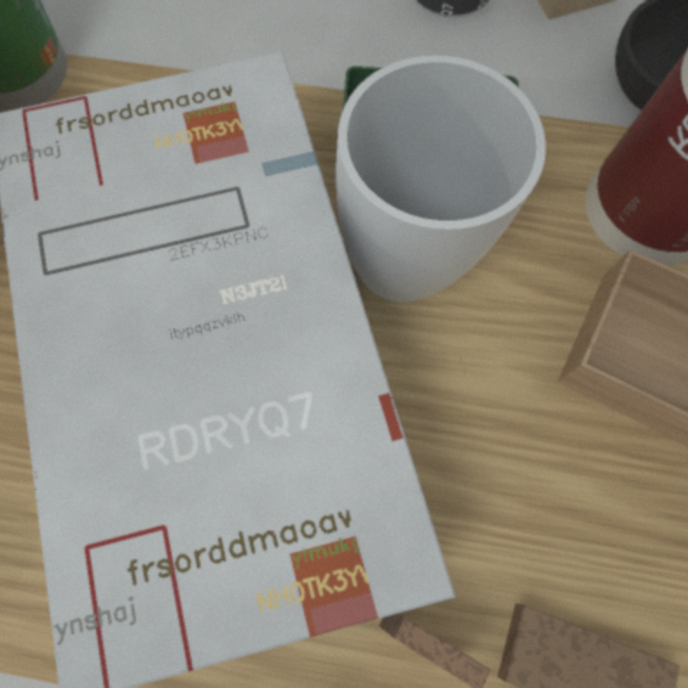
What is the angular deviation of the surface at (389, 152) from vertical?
7 deg

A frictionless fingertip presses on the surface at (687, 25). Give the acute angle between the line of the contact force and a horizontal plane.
21 deg

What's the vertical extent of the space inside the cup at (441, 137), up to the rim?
9.4 cm

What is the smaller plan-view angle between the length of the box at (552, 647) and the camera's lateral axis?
19 deg

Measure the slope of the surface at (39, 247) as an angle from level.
0 deg

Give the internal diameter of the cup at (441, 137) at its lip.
6.9 cm

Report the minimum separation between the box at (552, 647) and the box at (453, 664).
1.8 cm

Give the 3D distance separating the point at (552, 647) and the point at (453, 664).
6.2 cm

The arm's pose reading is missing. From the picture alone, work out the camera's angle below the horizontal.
71 deg

